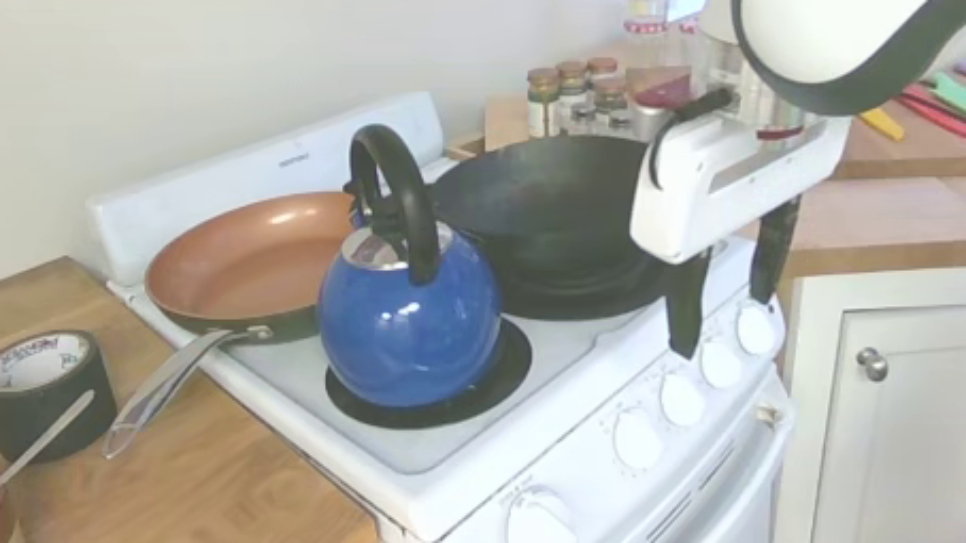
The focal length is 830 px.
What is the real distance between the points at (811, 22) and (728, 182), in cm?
17.2
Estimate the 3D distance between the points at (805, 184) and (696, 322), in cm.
12.4
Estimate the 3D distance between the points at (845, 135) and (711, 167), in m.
0.157
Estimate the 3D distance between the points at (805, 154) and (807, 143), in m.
0.008
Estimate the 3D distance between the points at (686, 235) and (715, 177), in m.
0.040
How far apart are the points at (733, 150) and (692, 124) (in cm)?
3.3
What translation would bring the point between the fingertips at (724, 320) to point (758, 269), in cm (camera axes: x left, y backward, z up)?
-2.9, -1.3, 3.6
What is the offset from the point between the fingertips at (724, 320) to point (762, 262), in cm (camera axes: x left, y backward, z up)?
-3.1, -0.8, 4.1
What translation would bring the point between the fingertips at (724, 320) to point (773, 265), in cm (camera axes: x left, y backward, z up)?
-3.6, -0.1, 4.0
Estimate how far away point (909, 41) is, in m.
0.341
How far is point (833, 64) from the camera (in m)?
0.360
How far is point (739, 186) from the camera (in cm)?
52.2
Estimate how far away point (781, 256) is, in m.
0.611
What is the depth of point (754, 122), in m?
0.510
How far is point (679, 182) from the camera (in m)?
0.481
